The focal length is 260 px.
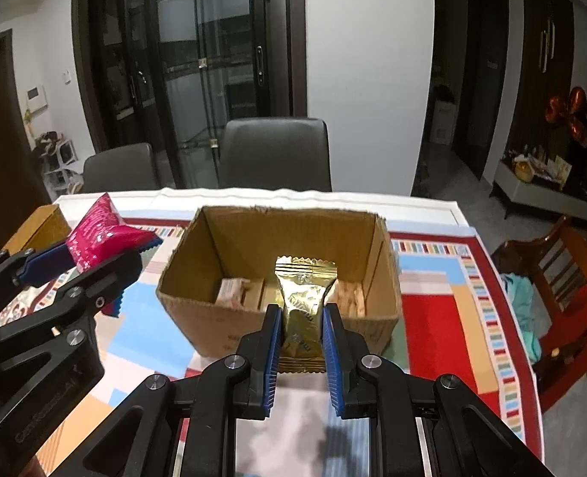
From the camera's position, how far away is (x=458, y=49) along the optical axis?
2.120m

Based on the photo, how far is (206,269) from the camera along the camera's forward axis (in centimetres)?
34.8

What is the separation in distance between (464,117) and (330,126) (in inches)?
95.23

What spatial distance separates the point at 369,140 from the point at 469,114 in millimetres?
2190

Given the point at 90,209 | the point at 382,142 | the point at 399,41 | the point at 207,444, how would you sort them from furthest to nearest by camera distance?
the point at 382,142, the point at 399,41, the point at 90,209, the point at 207,444

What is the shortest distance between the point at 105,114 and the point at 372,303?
2.120 m

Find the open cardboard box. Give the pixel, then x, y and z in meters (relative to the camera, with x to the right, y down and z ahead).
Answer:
(229, 241), at (-0.089, 0.004, 0.362)

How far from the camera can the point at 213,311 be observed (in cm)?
22.3

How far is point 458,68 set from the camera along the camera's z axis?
7.428 ft

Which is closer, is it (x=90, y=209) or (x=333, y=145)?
(x=90, y=209)

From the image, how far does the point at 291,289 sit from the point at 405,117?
1284 mm

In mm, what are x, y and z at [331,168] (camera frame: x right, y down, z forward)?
(200, -373, 1360)

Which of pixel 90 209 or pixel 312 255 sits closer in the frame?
pixel 90 209

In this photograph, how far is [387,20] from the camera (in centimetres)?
81.1

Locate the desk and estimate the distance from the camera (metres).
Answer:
[439, 327], 0.338 metres

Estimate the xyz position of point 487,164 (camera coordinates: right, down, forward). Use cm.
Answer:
(191.1, -74.5, 202.4)

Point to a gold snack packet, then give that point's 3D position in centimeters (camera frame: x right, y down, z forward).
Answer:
[304, 294], at (0.5, 2.5, 11.5)

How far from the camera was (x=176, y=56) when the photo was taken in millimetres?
1130

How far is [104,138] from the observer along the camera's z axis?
149.3 centimetres

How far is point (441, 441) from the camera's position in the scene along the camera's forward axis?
4.4 cm
